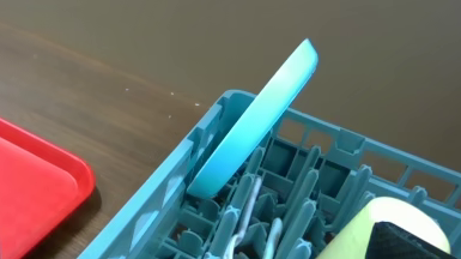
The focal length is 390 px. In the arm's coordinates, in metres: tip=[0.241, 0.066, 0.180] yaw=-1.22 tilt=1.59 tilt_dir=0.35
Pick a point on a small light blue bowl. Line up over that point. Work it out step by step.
Small light blue bowl: at (262, 114)
Going straight down, the gripper lands: below the picture
Offset right in the picture ≈ 0.073 m
Offset up in the picture ≈ 0.193 m
Picture right, in the arm's axes = (cos(yaw), sin(yaw)) = (cos(-1.22), sin(-1.22)) = (0.344, -0.939)
Picture up, in the arm's axes = (-sin(yaw), cos(yaw)) = (0.939, 0.344)
Move = offset right × picture right + offset up × picture up = 0.073 × (0.344, -0.939) + 0.193 × (0.939, 0.344) = (0.206, -0.002) m
Goal = tip + move = (0.241, 0.066) + (0.206, -0.002) = (0.447, 0.064) m
Distance to move = √(0.206² + (-0.002)²) = 0.206 m
Already lined up (within 0.02 m)? 0.206 ≥ 0.02, so no
